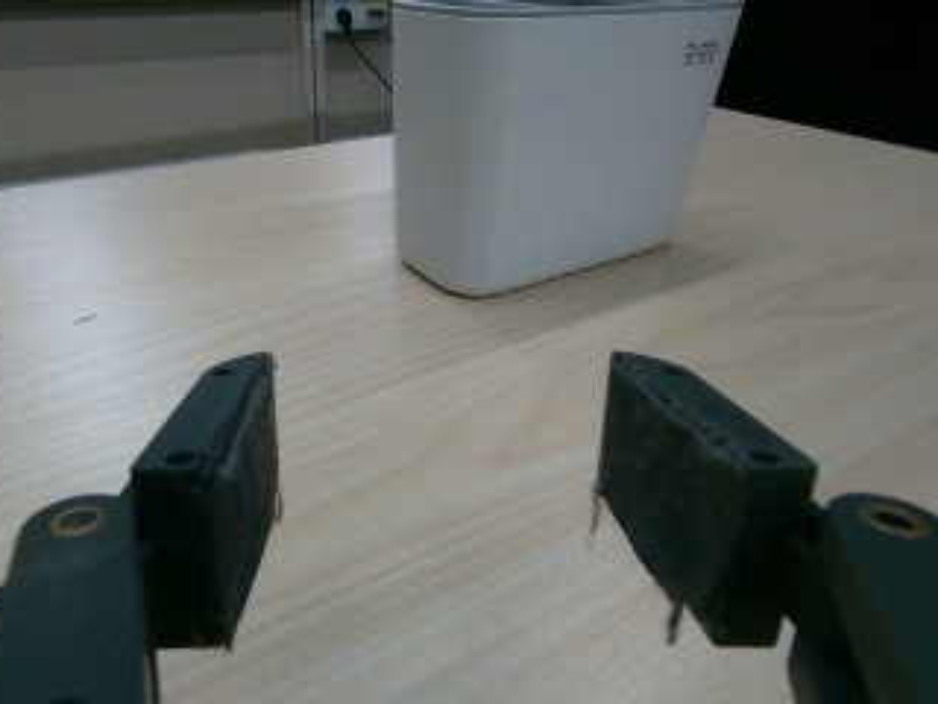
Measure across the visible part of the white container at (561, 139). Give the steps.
True size: about 14.3 cm
Edge pixels: (394, 148), (699, 148)
Size in pixels = 699 - 394 = 305 px
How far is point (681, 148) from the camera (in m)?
0.290
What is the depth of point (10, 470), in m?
0.184
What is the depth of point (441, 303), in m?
0.276
